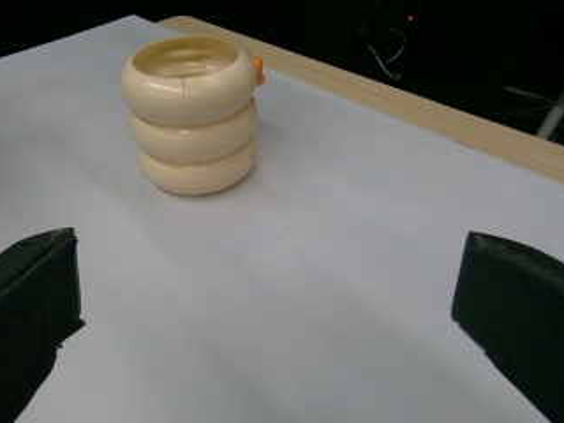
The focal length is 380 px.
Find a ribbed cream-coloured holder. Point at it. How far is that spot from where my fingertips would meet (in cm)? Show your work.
Where the fingertips would meet: at (257, 233), depth: about 11.2 cm
Ribbed cream-coloured holder: at (173, 129), depth: about 27.1 cm
Ahead = object depth - fingertip depth = 27.1 - 11.2 = 15.9 cm
Right of the fingertips: about -4.7 cm
Down from the fingertips: about -6.4 cm
Straight-line distance = sqrt(ahead^2 + right^2 + down^2) = sqrt(15.9^2 + (-4.7)^2 + (-6.4)^2) = 17.8 cm
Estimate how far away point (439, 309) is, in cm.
23.0
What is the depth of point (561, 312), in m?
0.061
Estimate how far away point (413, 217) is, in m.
0.286
